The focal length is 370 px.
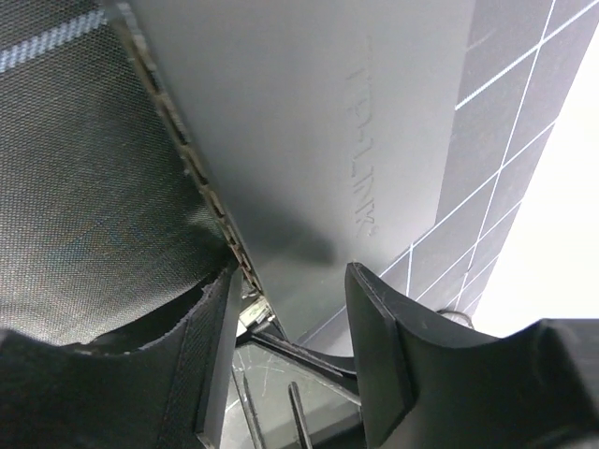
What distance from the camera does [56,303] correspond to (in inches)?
4.32

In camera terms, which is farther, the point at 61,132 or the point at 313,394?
the point at 313,394

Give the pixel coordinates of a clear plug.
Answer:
(251,313)

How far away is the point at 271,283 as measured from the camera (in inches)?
5.31

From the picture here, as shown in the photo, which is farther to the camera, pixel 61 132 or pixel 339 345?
pixel 339 345

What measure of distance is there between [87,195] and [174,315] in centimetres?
4.1

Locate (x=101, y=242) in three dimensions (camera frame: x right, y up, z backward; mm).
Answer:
(-59, -5, -108)

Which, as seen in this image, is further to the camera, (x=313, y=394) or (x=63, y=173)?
(x=313, y=394)

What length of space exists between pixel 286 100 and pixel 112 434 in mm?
76

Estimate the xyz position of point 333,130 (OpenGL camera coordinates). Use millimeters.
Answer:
(10, 28, -107)

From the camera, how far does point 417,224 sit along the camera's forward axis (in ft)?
0.63

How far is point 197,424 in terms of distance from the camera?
0.08m

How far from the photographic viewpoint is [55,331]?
11.5cm

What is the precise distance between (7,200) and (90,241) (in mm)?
24

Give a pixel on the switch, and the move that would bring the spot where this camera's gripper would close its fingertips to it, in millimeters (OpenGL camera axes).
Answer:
(309,140), offset (6, 42, 45)

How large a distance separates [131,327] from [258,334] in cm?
8.8

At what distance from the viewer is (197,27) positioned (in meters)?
0.07

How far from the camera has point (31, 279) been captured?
0.10m

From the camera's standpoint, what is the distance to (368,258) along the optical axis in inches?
6.84
